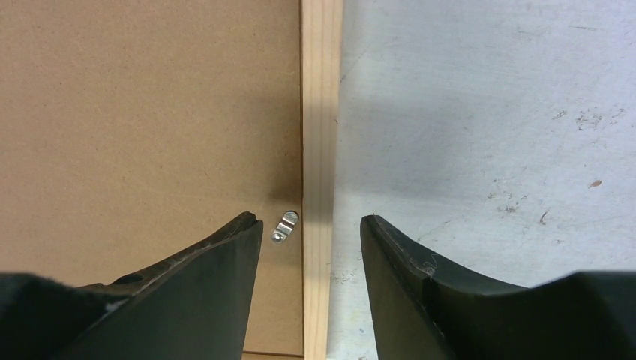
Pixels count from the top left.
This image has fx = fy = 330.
For this frame, decide whether the end effector is aligned with the metal clip to within 2 inches. Yes
